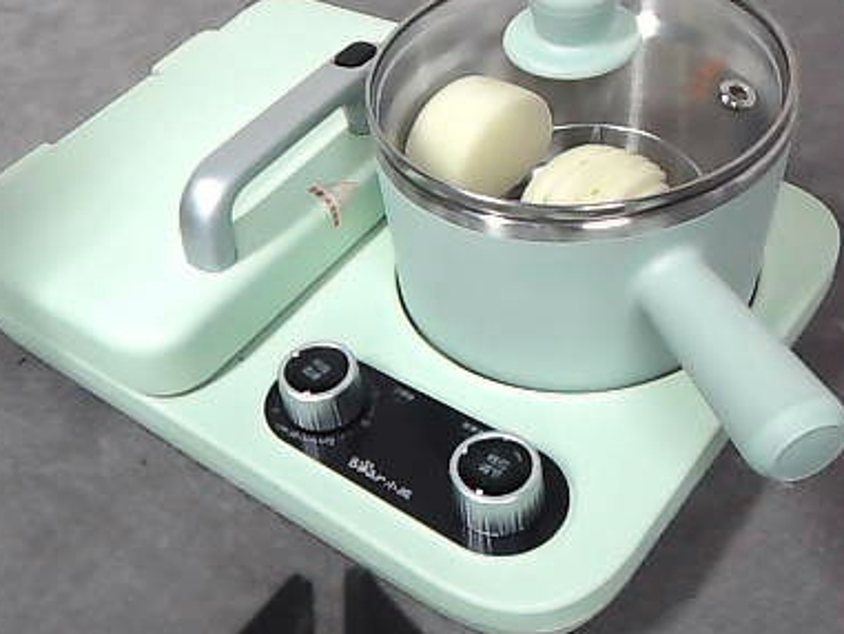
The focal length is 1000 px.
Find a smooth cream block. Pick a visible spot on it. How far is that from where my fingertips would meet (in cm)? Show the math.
Where the fingertips would meet: pixel (331, 607), depth ~ 12.3 cm
Smooth cream block: pixel (588, 171), depth ~ 38.4 cm
Ahead = object depth - fingertip depth = 38.4 - 12.3 = 26.1 cm
Right of the fingertips ~ 10.0 cm
Down from the fingertips ~ -10.5 cm
Straight-line distance = sqrt(ahead**2 + right**2 + down**2) = sqrt(26.1**2 + 10.0**2 + (-10.5)**2) = 29.9 cm
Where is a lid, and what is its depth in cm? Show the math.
Pixel: (652, 60)
Edge pixels: (372, 130), (793, 60)
Size in the image = sqrt((793 - 372)**2 + (130 - 60)**2) = 427 px
Actual size ~ 15.4 cm
Depth = focal length * actual size / size in the image = 1000 * 15.4 / 427 = 36.1 cm
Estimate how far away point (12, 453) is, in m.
0.50
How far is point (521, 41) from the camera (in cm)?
36.2
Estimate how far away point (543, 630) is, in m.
0.34
